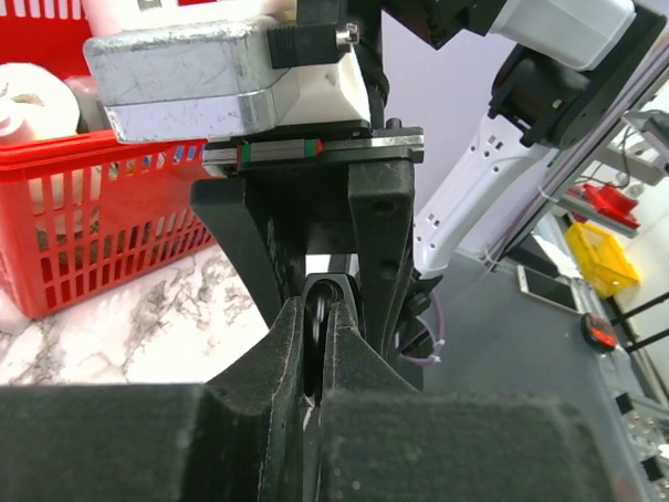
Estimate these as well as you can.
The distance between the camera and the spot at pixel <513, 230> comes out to 83.1 cm.
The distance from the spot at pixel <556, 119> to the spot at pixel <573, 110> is 1.5 cm.
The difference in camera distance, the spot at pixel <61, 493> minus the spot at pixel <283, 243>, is -15.3 cm.
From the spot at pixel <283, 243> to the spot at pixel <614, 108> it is 66.6 cm.
